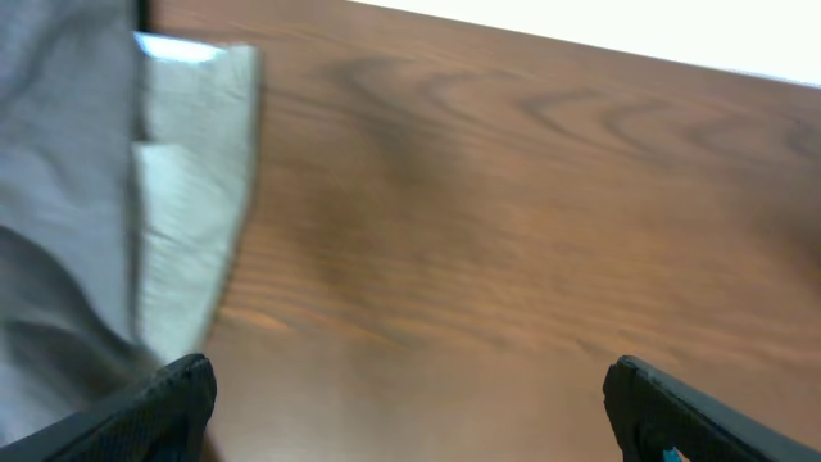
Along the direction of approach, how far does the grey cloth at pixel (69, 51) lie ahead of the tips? The grey cloth at pixel (69, 51): 255 millimetres.
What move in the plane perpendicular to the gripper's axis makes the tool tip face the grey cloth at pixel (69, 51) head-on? Roughly 250 millimetres left and 57 millimetres up.
